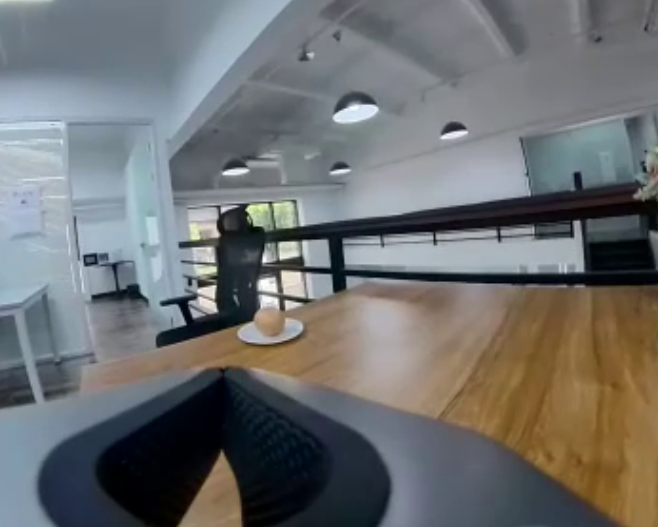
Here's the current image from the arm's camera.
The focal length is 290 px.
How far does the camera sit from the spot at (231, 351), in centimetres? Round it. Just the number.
58
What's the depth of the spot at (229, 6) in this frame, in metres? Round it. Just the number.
1.45
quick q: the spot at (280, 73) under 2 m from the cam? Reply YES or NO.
NO
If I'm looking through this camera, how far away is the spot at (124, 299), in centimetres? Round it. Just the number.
434
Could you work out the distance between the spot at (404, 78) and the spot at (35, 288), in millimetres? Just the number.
5974
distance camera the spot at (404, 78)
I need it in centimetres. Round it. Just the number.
467
